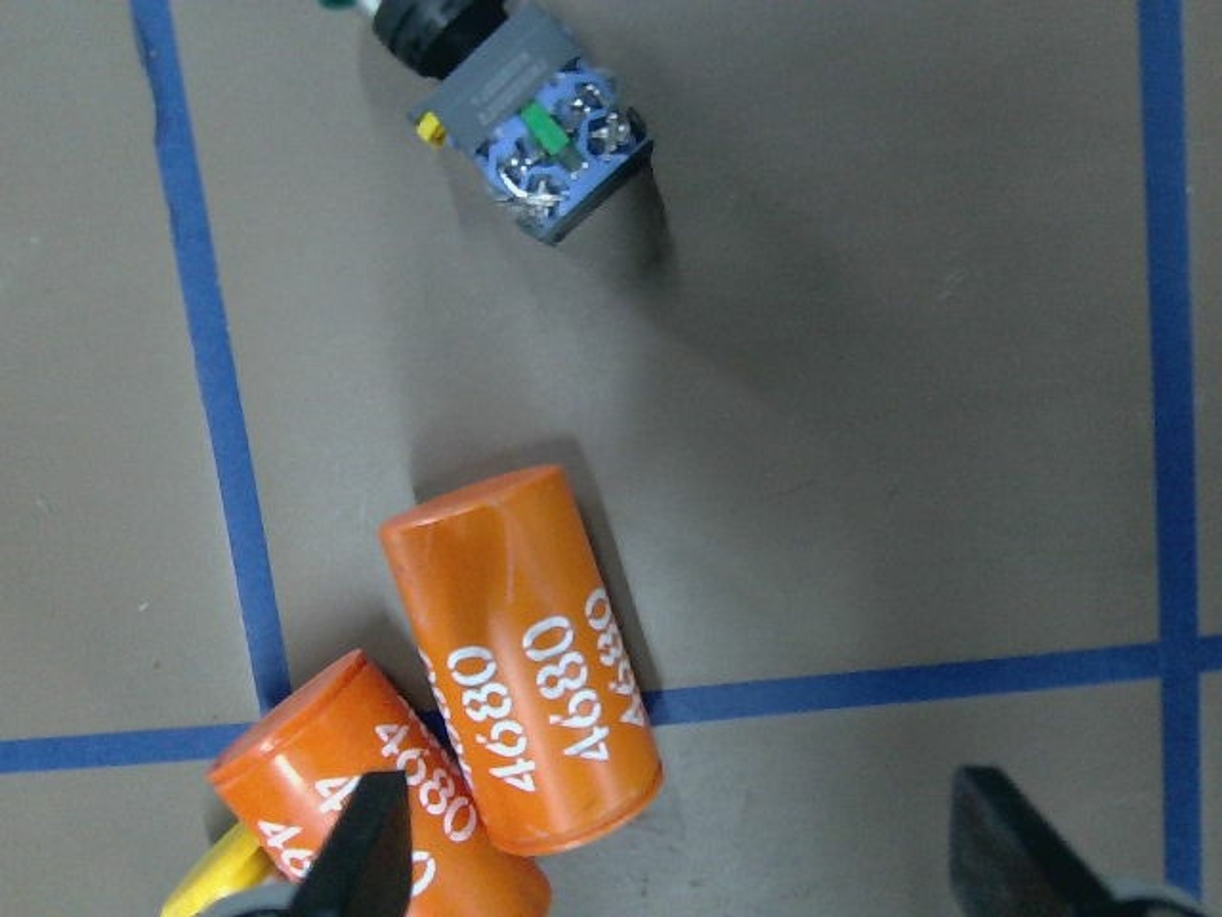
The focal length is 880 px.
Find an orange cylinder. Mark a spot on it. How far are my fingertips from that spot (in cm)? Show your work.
Where the fingertips would meet: at (684, 779), depth ≈ 16.0 cm
Orange cylinder: at (493, 568), depth ≈ 18.9 cm
Ahead = object depth - fingertip depth = 18.9 - 16.0 = 2.9 cm
Right of the fingertips ≈ -3.9 cm
Down from the fingertips ≈ -3.5 cm
Distance = √(ahead² + right² + down²) = √(2.9² + (-3.9)² + (-3.5)²) = 6.0 cm
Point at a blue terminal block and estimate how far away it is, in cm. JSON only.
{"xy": [524, 106], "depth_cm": 18.8}
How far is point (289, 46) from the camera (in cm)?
21.6
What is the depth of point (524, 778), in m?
0.193
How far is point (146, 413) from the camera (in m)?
0.232
